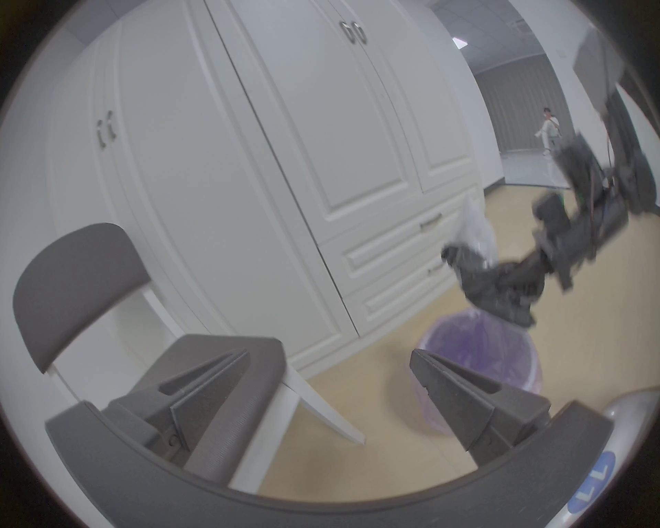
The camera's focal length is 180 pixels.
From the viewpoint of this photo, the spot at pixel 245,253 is 42 cm away.
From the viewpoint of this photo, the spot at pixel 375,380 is 52 cm away.
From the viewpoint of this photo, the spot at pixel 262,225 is 42 cm away.
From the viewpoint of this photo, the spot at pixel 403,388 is 45 cm away.
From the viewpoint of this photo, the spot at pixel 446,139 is 50 cm away.
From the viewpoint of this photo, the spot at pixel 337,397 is 51 cm away.
